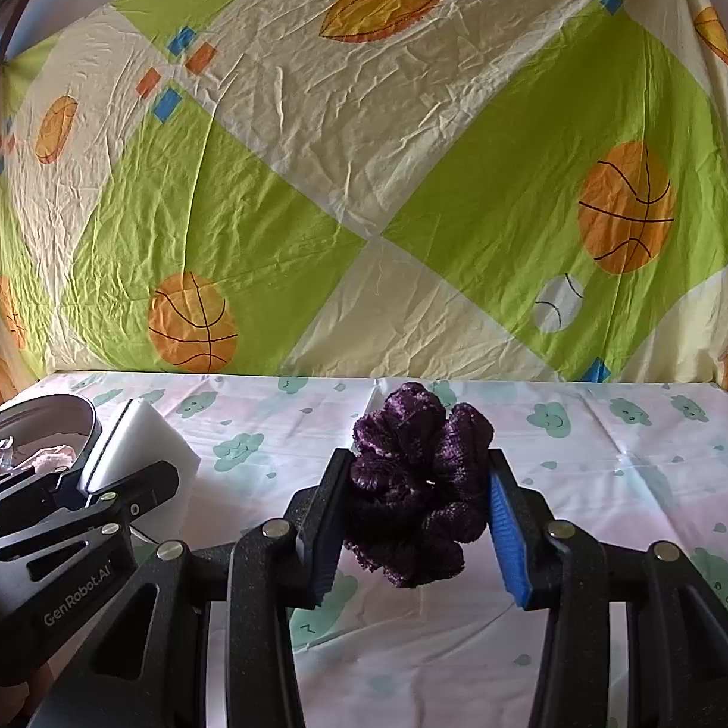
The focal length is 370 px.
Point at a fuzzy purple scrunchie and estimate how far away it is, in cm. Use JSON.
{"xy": [419, 471], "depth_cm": 10.8}
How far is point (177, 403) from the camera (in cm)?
38.5
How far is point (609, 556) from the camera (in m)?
0.07
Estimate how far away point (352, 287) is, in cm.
40.0
